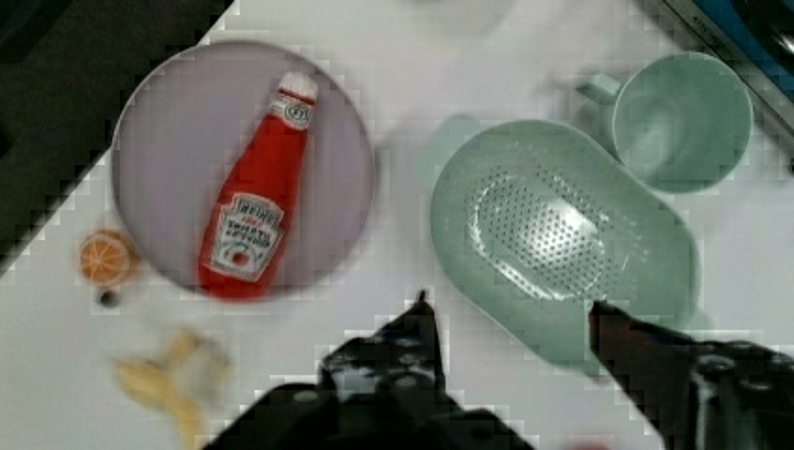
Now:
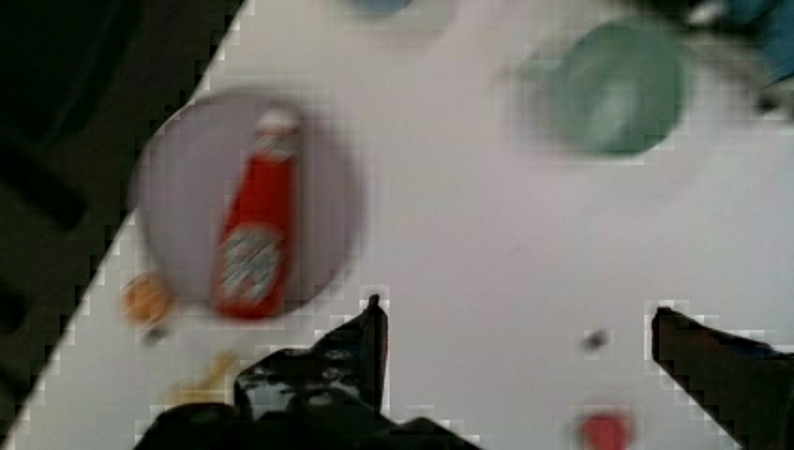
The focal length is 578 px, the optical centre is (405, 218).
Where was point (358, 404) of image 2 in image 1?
on the gripper
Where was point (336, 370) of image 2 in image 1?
on the gripper
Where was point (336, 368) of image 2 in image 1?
on the gripper
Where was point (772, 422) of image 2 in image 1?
on the gripper
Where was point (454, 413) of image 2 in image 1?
hidden
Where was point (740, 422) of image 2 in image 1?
on the gripper
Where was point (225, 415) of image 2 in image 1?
on the gripper
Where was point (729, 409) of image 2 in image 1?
on the gripper
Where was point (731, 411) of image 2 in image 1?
on the gripper
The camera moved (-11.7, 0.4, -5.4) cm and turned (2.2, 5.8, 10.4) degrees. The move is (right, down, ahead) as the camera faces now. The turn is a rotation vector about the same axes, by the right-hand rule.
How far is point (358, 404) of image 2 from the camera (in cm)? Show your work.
In image 1: it moves with the camera, so can't triangulate
Estimated depth ≈ 10.2 cm
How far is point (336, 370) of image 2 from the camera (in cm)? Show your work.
In image 1: it moves with the camera, so can't triangulate
Estimated depth ≈ 11.7 cm
